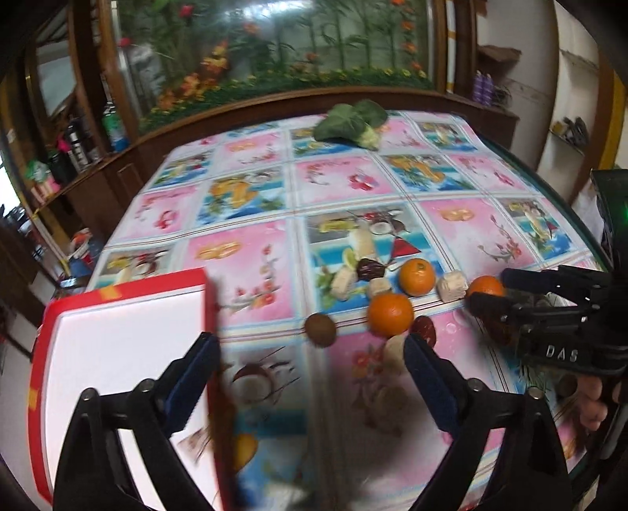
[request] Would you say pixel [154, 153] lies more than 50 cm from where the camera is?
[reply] yes
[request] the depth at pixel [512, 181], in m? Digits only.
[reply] 0.315
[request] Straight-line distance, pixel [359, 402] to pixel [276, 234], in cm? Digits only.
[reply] 18.7
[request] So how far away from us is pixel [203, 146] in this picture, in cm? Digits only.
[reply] 47.5
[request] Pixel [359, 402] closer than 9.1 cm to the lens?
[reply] no
